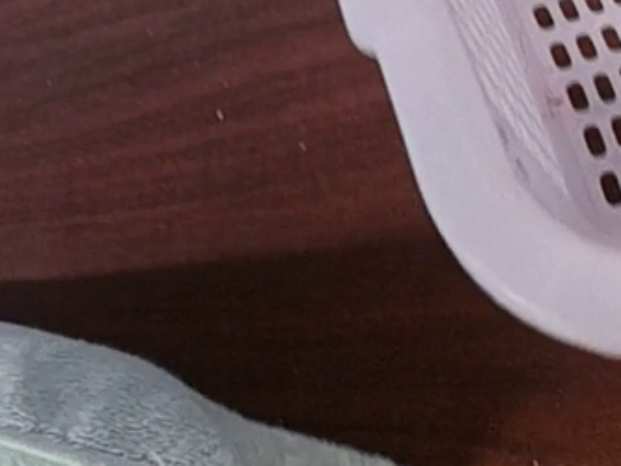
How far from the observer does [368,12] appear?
10.4cm

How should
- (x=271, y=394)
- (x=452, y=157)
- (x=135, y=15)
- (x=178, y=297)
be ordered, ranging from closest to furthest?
(x=452, y=157)
(x=271, y=394)
(x=178, y=297)
(x=135, y=15)

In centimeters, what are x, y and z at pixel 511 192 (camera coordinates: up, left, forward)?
(0.5, -2.9, 8.8)

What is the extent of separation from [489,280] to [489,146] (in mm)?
20

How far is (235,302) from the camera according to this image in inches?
8.41

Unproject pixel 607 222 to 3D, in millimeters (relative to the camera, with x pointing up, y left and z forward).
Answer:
(2, -88, 175)

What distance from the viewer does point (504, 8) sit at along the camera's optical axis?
0.652 feet

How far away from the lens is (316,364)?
0.653 feet

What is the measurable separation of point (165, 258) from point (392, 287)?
0.277ft

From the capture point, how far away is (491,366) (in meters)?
0.182

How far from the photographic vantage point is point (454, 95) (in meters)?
0.095

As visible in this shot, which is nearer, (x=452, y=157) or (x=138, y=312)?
(x=452, y=157)

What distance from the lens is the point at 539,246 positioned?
8.5cm

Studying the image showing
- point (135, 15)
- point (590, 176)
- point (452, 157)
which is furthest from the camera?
point (135, 15)

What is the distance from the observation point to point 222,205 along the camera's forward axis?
225 millimetres

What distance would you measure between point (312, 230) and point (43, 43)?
0.175m

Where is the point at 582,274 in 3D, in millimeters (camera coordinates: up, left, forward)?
(-6, -38, 82)

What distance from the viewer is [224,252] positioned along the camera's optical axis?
220 mm

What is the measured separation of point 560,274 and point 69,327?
0.200 m

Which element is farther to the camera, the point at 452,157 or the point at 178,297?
the point at 178,297

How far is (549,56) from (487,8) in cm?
3.6

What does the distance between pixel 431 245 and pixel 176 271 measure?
9.1 centimetres
